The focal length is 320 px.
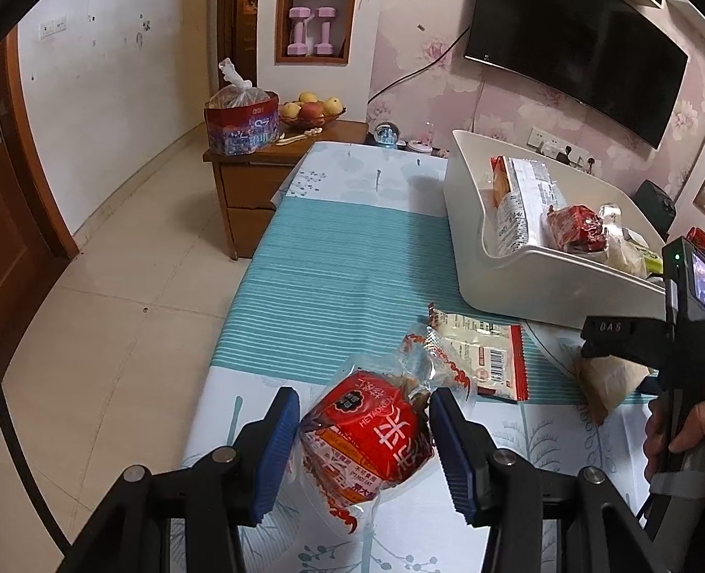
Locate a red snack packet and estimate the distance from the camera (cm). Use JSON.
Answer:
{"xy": [369, 442], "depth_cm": 9.0}

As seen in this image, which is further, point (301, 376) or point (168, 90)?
point (168, 90)

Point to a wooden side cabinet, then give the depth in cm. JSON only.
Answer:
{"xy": [254, 173], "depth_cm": 93.6}

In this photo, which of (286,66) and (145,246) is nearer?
(286,66)

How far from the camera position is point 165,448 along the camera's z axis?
719mm

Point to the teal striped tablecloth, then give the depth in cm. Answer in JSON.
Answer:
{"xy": [342, 276], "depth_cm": 28.3}

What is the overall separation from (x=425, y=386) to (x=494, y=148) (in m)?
0.37

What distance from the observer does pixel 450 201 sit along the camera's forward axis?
34.7 centimetres

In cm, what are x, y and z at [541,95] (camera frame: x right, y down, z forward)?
(79.3, -84.7, 99.4)

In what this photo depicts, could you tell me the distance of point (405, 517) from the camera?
150 millimetres

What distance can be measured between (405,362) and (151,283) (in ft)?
4.39

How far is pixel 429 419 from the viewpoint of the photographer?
0.10 m

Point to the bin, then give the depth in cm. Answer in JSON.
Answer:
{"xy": [531, 286], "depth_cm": 22.4}

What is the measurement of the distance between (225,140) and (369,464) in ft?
3.15

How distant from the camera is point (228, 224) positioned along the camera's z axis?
3.612 feet

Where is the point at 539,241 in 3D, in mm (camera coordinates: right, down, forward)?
(154, -40, 228)

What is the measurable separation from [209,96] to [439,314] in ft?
9.55

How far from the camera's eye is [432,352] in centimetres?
12.2

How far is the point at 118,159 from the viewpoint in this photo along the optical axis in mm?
1453

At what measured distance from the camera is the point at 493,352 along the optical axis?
219 millimetres
